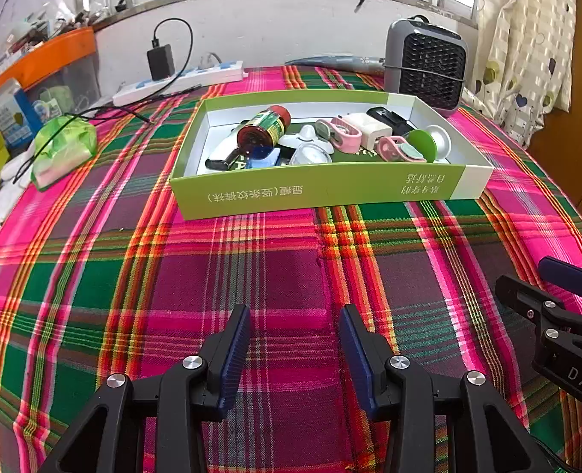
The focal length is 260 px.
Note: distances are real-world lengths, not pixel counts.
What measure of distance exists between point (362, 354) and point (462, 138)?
8.61 inches

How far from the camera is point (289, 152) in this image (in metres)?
0.197

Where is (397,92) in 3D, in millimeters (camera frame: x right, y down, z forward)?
(136, -186, 283)

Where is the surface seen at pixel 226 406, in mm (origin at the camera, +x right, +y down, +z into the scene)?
(-20, 51, 67)

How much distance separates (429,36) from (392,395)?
0.359m

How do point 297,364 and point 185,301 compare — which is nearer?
point 297,364

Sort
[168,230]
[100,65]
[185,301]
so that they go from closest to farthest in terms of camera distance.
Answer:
[185,301] < [168,230] < [100,65]

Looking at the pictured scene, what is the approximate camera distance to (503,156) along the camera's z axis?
0.816 feet

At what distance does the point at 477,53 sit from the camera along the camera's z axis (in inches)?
17.52

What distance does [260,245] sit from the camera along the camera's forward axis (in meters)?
0.156

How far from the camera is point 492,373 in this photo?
9.6cm

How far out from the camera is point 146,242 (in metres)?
0.158

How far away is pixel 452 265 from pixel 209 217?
161 mm

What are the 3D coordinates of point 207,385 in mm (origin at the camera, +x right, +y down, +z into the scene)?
(-26, 46, 69)

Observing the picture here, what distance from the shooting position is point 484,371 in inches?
3.84

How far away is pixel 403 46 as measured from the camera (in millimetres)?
238

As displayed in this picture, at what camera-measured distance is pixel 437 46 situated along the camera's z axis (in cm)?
22.7

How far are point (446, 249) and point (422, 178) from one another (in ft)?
0.169

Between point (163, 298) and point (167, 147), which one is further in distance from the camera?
point (167, 147)

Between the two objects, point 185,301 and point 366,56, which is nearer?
point 185,301

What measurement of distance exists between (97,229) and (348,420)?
0.697 feet

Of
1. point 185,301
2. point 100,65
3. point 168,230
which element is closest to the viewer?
point 185,301

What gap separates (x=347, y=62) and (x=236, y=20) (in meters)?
0.303
